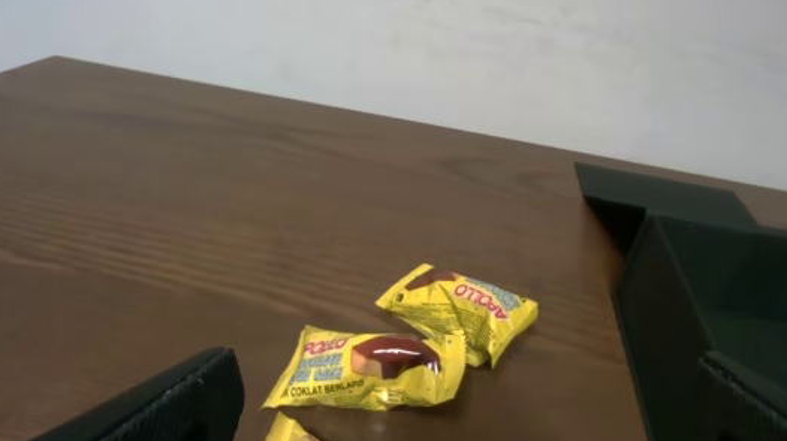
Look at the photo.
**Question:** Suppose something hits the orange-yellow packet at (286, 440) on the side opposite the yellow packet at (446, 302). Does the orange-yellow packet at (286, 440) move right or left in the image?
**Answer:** Right.

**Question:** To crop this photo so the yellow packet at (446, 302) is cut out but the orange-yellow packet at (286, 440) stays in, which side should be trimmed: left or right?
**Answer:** Right.

